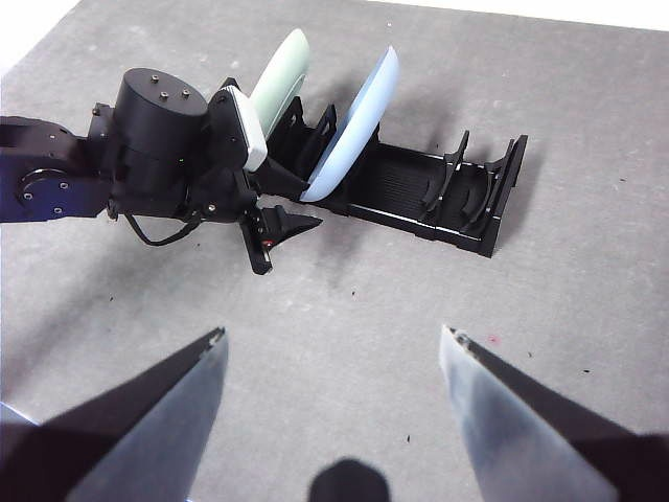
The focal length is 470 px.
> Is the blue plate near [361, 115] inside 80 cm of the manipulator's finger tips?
yes
